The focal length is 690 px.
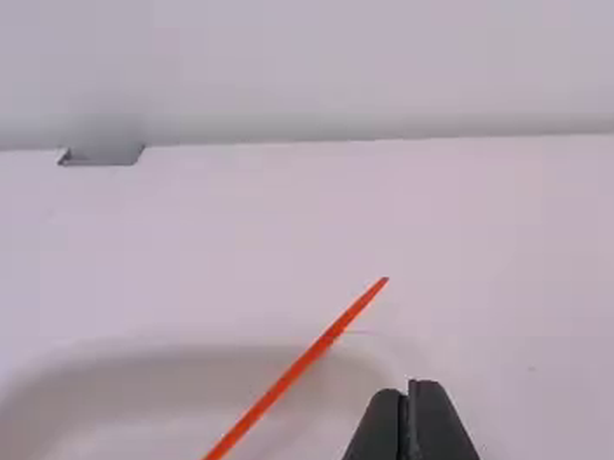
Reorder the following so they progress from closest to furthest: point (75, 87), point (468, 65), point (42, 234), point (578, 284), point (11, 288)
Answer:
point (578, 284), point (11, 288), point (42, 234), point (468, 65), point (75, 87)

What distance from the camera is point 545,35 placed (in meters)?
0.53

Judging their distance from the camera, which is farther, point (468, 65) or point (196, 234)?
point (468, 65)

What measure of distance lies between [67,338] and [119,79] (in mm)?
263

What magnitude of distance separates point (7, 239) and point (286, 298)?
8.36 inches

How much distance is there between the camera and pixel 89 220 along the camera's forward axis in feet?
1.68

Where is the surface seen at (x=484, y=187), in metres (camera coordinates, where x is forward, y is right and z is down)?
(0.500, 0.132, -0.032)

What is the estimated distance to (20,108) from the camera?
0.62 metres

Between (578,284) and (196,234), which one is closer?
(578,284)

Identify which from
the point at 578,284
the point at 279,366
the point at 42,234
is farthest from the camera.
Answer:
the point at 42,234

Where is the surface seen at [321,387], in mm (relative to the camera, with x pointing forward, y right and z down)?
(343, 8, 76)

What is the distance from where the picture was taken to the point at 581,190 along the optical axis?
483 millimetres

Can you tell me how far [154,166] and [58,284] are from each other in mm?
149

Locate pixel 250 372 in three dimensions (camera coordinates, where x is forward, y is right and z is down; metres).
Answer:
(0.348, -0.026, 0.069)

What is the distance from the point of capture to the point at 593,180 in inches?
19.38

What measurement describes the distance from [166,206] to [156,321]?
0.412ft

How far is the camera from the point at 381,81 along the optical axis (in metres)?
0.57

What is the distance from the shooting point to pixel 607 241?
43.1 cm

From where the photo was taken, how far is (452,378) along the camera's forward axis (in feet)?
1.16

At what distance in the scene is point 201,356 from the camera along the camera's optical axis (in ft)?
1.14

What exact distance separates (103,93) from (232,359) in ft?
1.12

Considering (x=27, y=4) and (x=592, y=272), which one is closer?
(x=592, y=272)

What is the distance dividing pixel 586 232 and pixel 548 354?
0.393 feet
